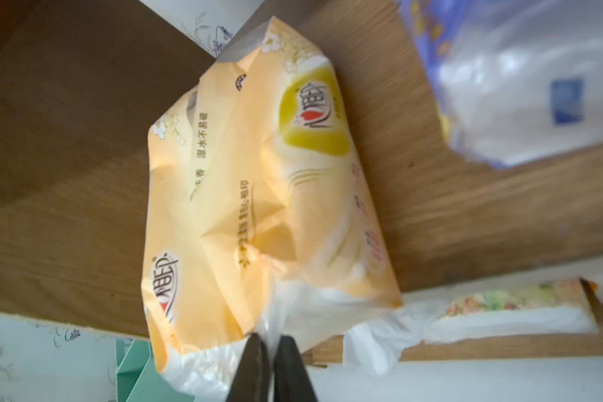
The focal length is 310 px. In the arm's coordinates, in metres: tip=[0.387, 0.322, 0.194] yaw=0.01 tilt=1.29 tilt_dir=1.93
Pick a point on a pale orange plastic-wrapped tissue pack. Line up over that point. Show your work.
Pale orange plastic-wrapped tissue pack: pixel (250, 189)
Where the gripper would land: (264, 353)
Offset right in the picture ≈ 0.013 m, after correcting for the viewing angle (in raw pixels, the point is left of the landing spot)
Offset up in the picture ≈ 0.042 m
Picture right, in the arm's axes = (cos(yaw), sin(yaw)) = (cos(0.01), sin(0.01)) = (1.000, 0.010)
Picture up, in the arm's axes = (-sin(yaw), cos(yaw)) = (-0.010, 1.000)
Move = offset right × picture right + offset up × picture up = 0.013 × (1.000, 0.010) + 0.042 × (-0.010, 1.000) = (0.013, 0.042) m
Target = tip + move = (0.387, 0.322) + (0.013, 0.042) = (0.400, 0.364) m
Length of the move = √(0.013² + 0.042²) = 0.044 m
Already lined up (within 0.02 m)? 0.044 ≥ 0.02, so no
